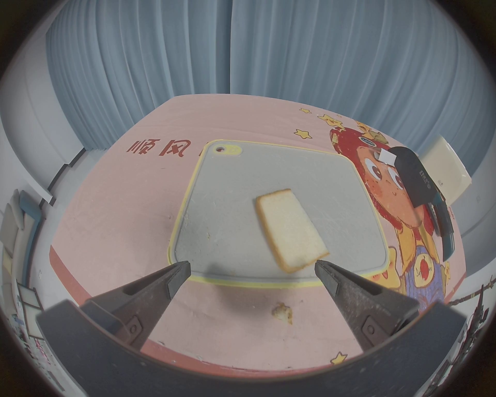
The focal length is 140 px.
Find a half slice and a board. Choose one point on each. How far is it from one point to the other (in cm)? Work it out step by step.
Half slice: at (290, 229), depth: about 12.1 cm
Board: at (228, 216), depth: about 13.9 cm
Difference in the image plane: about 6.1 cm
Depth difference = 13.9 - 12.1 = 1.8 cm
Total distance = sqrt(difference in the image plane^2 + depth difference^2) = sqrt(6.1^2 + 1.8^2) = 6.4 cm
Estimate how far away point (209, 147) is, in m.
0.20
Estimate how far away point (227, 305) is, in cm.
9.5
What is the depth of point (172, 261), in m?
0.11
